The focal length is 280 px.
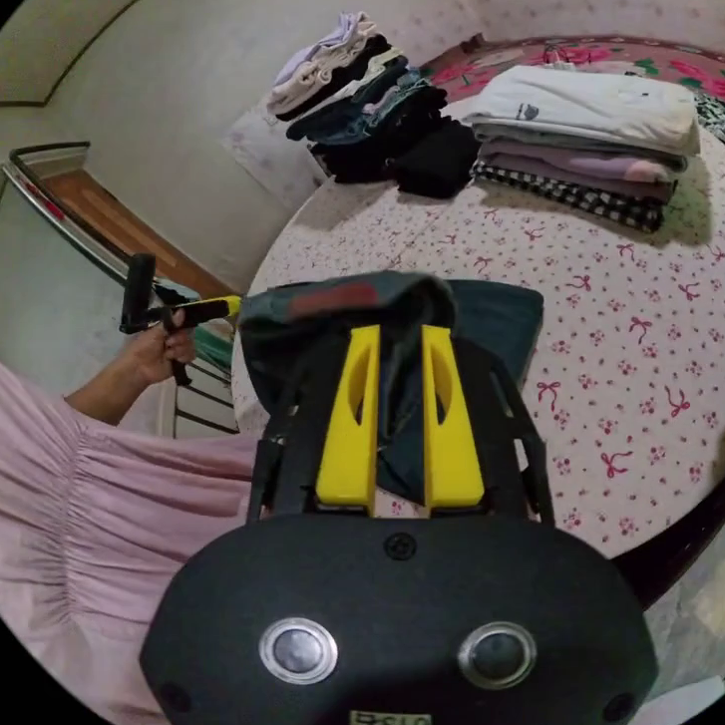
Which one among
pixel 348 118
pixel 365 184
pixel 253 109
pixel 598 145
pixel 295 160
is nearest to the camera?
pixel 598 145

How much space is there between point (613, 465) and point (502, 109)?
0.53 m

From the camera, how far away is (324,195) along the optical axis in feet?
3.13

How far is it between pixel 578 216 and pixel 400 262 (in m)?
0.33

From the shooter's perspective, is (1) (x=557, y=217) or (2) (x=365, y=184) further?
(2) (x=365, y=184)

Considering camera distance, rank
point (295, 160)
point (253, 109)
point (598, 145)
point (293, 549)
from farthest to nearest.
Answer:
point (295, 160) → point (253, 109) → point (598, 145) → point (293, 549)

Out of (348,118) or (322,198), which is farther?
(322,198)

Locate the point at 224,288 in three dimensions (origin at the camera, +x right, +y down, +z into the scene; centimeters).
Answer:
(-118.7, -59.5, 219.1)

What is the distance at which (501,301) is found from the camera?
0.32m

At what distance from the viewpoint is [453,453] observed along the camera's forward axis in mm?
70

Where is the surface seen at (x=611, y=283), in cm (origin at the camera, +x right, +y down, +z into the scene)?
(31.7, -9.3, 25.5)

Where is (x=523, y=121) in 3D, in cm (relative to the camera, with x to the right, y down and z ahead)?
(23.9, -36.9, 27.8)

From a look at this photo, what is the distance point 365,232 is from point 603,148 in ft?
1.77

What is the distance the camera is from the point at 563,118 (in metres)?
0.23

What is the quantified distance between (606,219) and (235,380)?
87.1 centimetres

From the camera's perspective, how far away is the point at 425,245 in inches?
19.43

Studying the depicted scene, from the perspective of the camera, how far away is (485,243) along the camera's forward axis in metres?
0.41

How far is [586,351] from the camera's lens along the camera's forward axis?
25.6 centimetres

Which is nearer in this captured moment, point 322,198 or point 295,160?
point 322,198

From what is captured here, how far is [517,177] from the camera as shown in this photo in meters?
0.38

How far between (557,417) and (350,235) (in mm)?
632

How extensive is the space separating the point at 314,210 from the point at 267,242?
1.54 metres

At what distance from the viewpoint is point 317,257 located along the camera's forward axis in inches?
28.95
